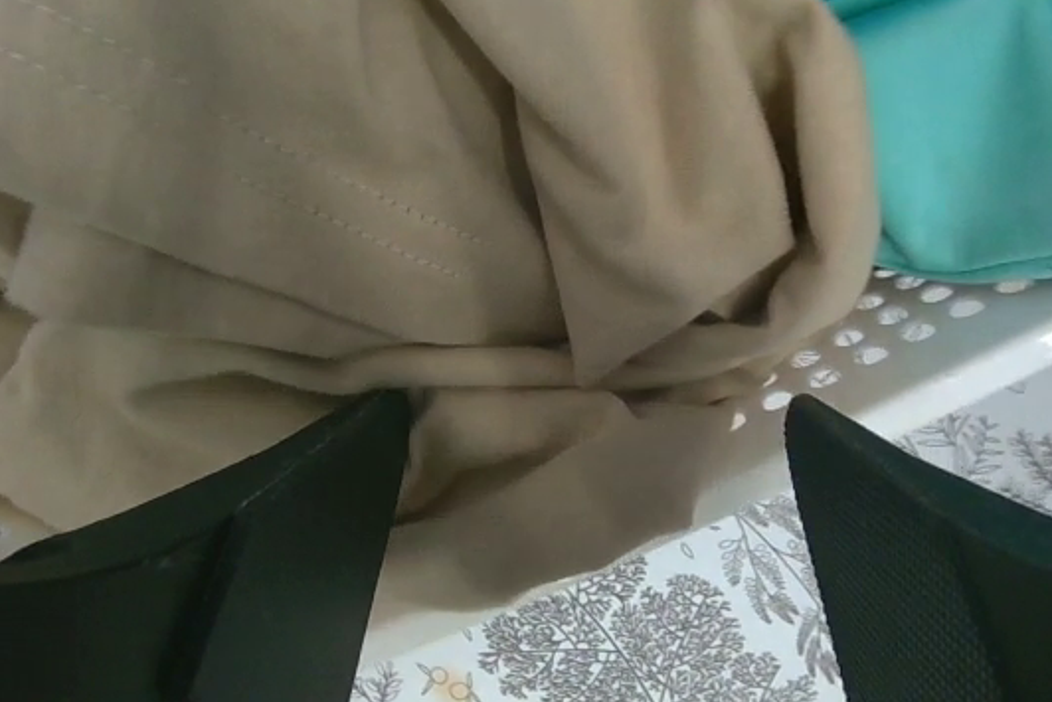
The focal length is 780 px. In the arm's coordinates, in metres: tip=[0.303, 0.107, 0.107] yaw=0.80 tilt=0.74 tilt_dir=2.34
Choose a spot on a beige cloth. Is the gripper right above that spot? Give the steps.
Beige cloth: pixel (350, 113)
Spot straight below the gripper: (590, 411)
Gap right in the image: about -0.035 m
Gap up in the image: about 0.052 m
Image right, in the arm's axes = (cos(yaw), sin(yaw)) = (cos(0.80), sin(0.80)) = (0.697, 0.717)
Image up, in the arm's axes = (-sin(yaw), cos(yaw)) = (-0.717, 0.697)
Move = gap right * image right + gap up * image up = -0.035 * (0.697, 0.717) + 0.052 * (-0.717, 0.697) = (-0.062, 0.011) m
Goal = tip + move = (0.303, 0.107) + (-0.062, 0.011) = (0.241, 0.118) m
Length of the move = sqrt((-0.062)^2 + 0.011^2) = 0.063 m
Lined up (within 0.02 m)? 0.063 >= 0.02, so no
